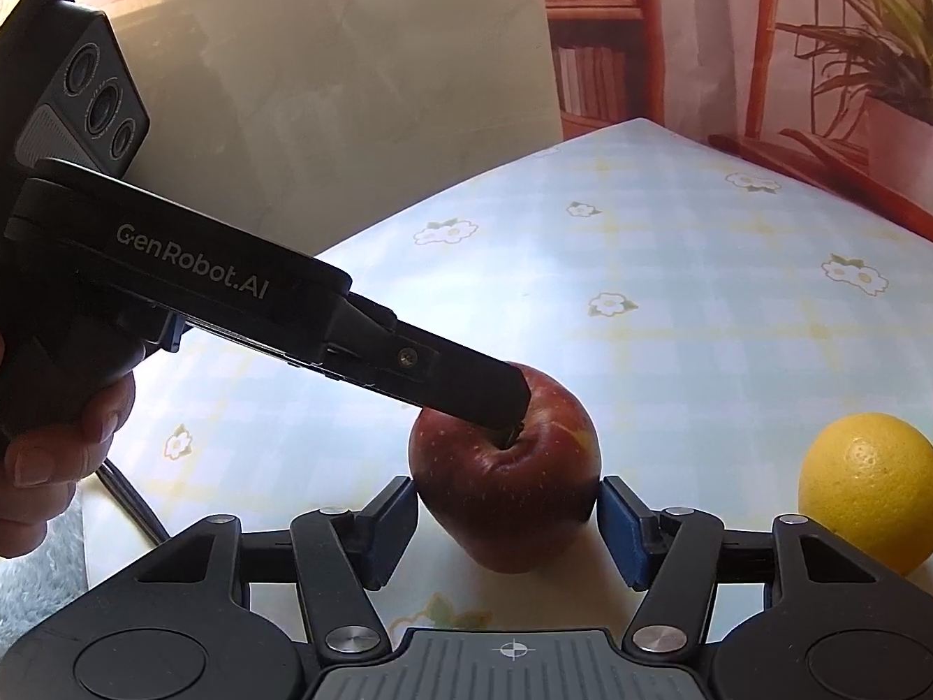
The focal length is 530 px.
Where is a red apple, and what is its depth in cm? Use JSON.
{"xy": [514, 504], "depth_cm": 12.2}
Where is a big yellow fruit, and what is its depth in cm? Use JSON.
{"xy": [874, 482], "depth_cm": 12.4}
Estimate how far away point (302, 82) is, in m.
0.802
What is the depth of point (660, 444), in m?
0.209
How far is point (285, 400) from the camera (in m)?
0.262
